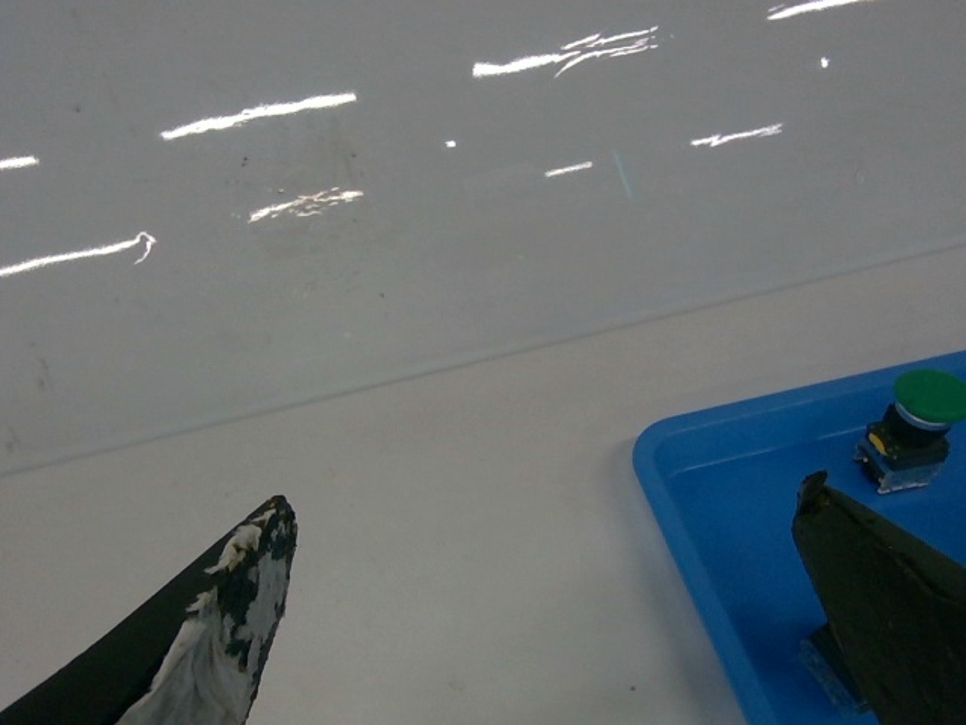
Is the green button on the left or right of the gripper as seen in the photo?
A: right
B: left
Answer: A
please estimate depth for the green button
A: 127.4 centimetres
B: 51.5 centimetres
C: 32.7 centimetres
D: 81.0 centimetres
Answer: C
